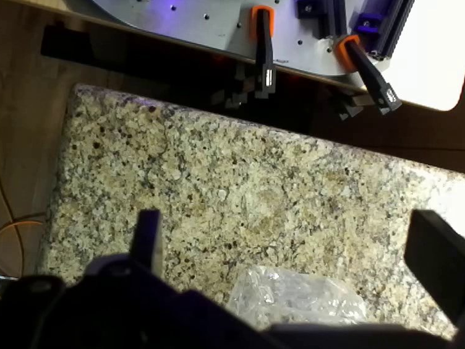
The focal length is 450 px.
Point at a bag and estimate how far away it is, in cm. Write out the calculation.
Location: (298, 294)
Edge pixels: (229, 295), (366, 304)
Size in the image = √((366 - 229)² + (304 - 295)²) = 137 px
Physical size ≈ 14.9 cm
Distance = focal length × physical size / size in the image = 450 × 14.9 / 137 = 48.9 cm
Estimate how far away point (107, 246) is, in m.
0.48
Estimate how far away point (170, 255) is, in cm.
49.3
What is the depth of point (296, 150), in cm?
51.3
